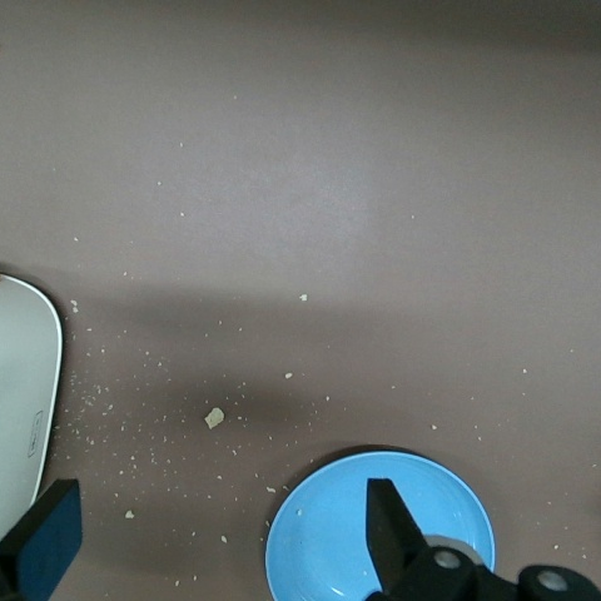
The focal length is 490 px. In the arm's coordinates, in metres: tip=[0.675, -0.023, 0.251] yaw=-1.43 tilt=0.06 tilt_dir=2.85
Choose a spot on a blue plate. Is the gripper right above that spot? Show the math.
Blue plate: pixel (317, 554)
Where the gripper would land: (252, 334)
Gap right in the picture ~ 0.056 m
Gap up in the picture ~ -0.201 m
Picture right, in the arm's axes = (cos(yaw), sin(yaw)) = (cos(-1.43), sin(-1.43)) = (0.140, -0.990)
Picture up, in the arm's axes = (-sin(yaw), cos(yaw)) = (0.990, 0.140)
Move = gap right * picture right + gap up * picture up = 0.056 * (0.140, -0.990) + (-0.201) * (0.990, 0.140) = (-0.191, -0.084) m
Goal = tip + move = (0.675, -0.023) + (-0.191, -0.084) = (0.484, -0.107) m
Length of the move = sqrt((-0.191)**2 + (-0.084)**2) = 0.209 m
Lined up (within 0.02 m)? 0.209 >= 0.02, so no
